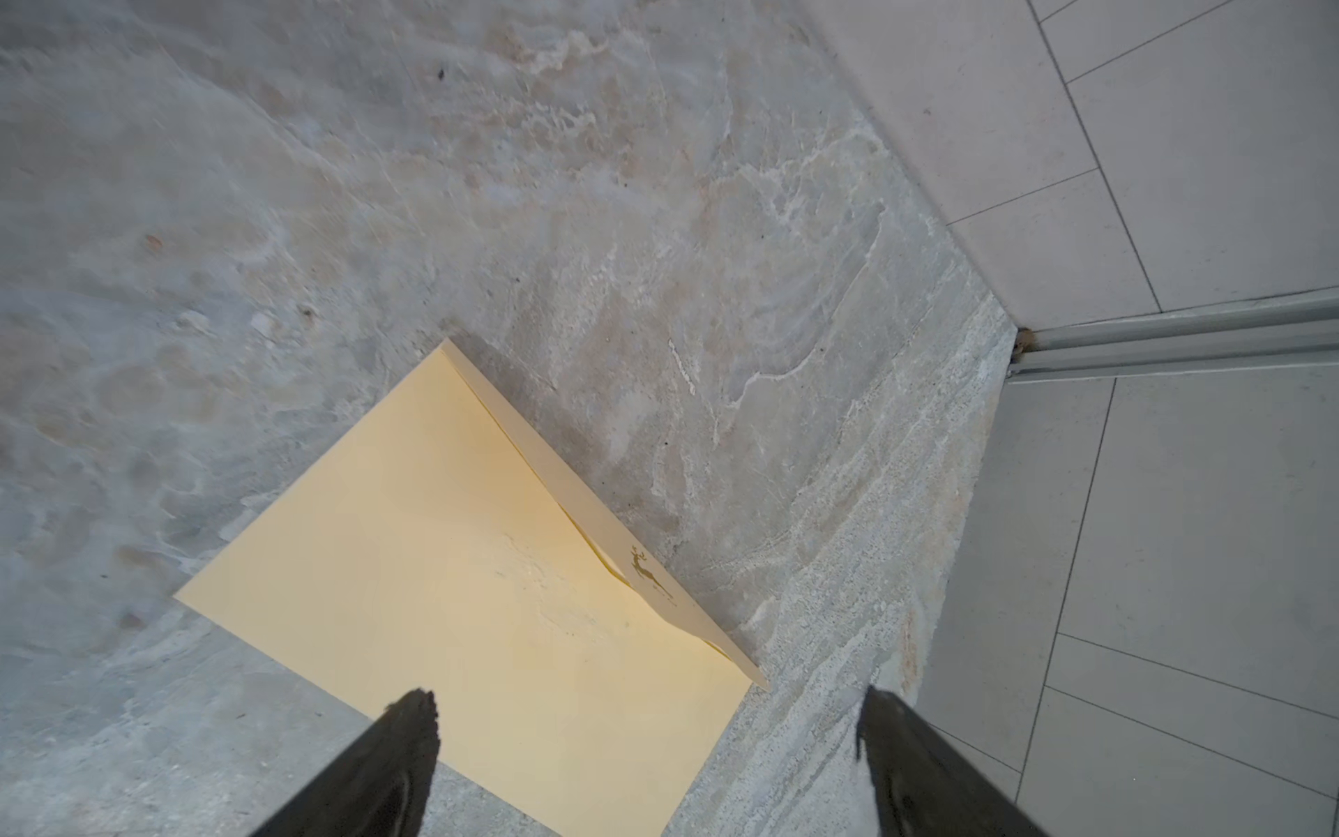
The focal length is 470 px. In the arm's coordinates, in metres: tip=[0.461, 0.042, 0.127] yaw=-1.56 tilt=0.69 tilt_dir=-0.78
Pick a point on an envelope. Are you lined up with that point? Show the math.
Envelope: at (439, 565)
Going straight down, the gripper lands at: (501, 585)
Gap right in the picture ≈ -0.023 m
Gap up in the picture ≈ 0.010 m
Picture right, in the arm's axes = (cos(yaw), sin(yaw)) = (cos(-1.56), sin(-1.56)) = (0.011, -1.000)
Picture up, in the arm's axes = (-sin(yaw), cos(yaw)) = (1.000, 0.011)
Move = gap right × picture right + gap up × picture up = -0.023 × (0.011, -1.000) + 0.010 × (1.000, 0.011) = (0.010, 0.023) m
Goal = tip + move = (0.461, 0.042) + (0.010, 0.023) = (0.471, 0.065) m
Length of the move = √(0.010² + 0.023²) = 0.025 m
Lined up (within 0.02 m)? 0.025 ≥ 0.02, so no
